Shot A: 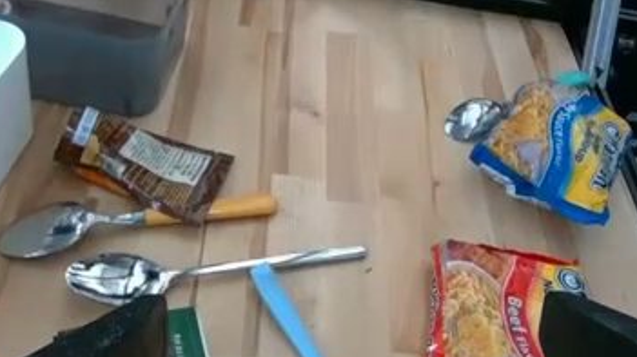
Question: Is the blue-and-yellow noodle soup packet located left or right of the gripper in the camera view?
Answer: Right

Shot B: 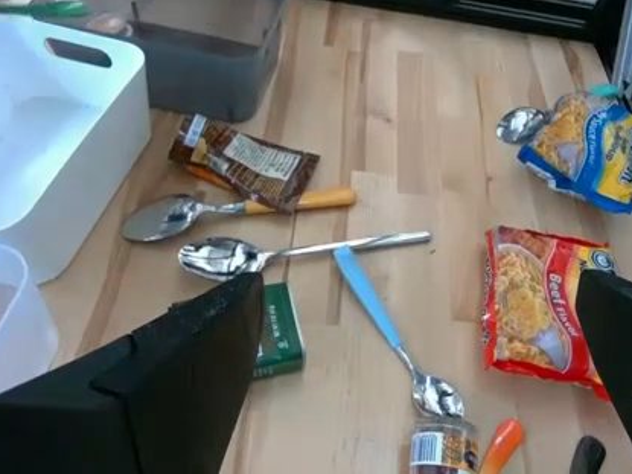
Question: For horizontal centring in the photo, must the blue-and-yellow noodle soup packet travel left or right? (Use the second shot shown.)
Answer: Left

